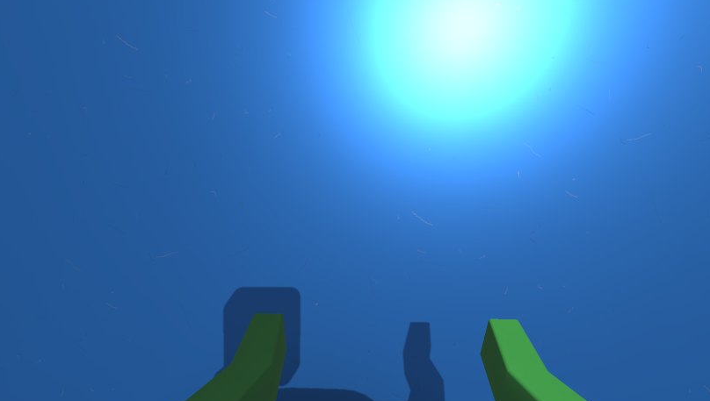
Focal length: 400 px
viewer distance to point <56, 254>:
21.0 centimeters.
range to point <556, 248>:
19.9 centimeters.
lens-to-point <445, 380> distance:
20.6 centimeters.
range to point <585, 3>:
18.9 centimeters.
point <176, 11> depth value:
19.7 centimeters.
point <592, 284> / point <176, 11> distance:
24.6 centimeters.
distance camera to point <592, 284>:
19.9 centimeters.
